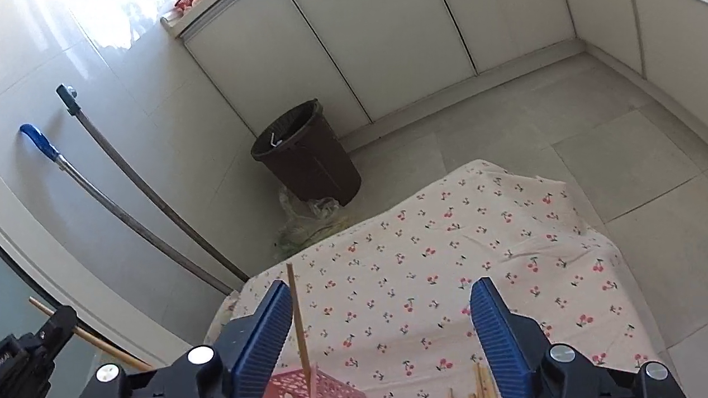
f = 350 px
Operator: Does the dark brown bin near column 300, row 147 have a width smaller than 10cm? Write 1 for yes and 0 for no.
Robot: 0
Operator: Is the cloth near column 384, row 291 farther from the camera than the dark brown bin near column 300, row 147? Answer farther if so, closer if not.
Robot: Closer.
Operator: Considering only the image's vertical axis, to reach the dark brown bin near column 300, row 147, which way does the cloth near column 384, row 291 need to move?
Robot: Up.
